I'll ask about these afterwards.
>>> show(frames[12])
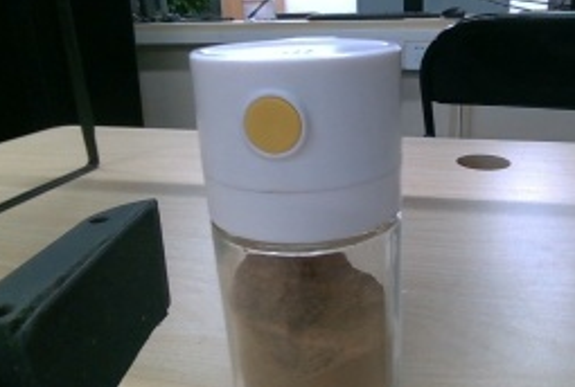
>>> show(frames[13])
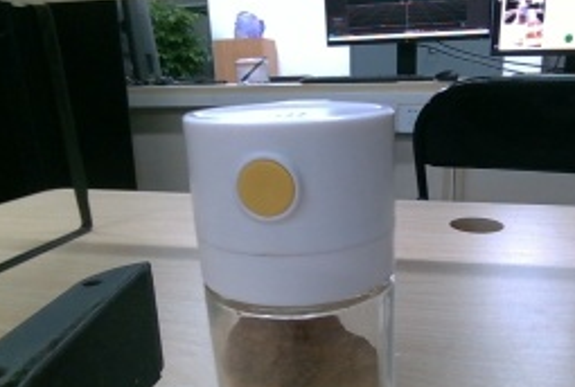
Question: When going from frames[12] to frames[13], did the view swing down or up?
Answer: up

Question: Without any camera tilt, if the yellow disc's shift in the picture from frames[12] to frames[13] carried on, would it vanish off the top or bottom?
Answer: bottom

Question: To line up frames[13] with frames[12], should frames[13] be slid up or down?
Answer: up

